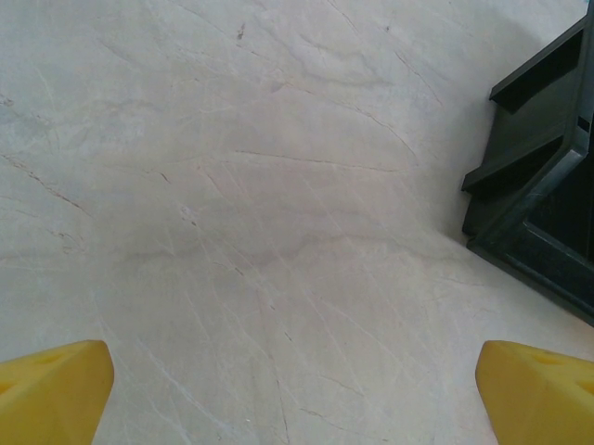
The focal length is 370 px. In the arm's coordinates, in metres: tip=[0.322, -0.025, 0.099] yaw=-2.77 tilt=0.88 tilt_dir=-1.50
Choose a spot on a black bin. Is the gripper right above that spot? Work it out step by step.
Black bin: pixel (529, 222)
Where the gripper would land: (233, 363)
Gap right in the image ≈ 0.136 m
Gap up in the image ≈ 0.065 m
Image right, in the arm's axes = (cos(yaw), sin(yaw)) = (cos(-2.77), sin(-2.77)) = (-0.932, -0.363)
Image up, in the arm's axes = (-sin(yaw), cos(yaw)) = (0.363, -0.932)
Move = gap right × image right + gap up × image up = 0.136 × (-0.932, -0.363) + 0.065 × (0.363, -0.932) = (-0.103, -0.110) m
New position = tip + move = (0.322, -0.025) + (-0.103, -0.110) = (0.219, -0.135) m
Length of the move = √((-0.103)² + (-0.110)²) = 0.151 m
Lined up (within 0.02 m)? 0.151 ≥ 0.02, so no
